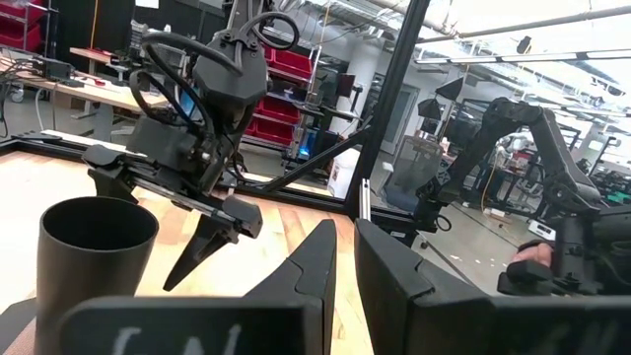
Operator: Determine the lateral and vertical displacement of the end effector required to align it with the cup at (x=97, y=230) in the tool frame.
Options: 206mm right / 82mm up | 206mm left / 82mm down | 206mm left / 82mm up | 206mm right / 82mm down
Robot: 206mm left / 82mm down
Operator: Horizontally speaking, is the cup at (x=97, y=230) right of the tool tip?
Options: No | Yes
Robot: No
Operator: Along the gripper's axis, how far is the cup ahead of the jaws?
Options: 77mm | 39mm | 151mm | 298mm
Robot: 151mm
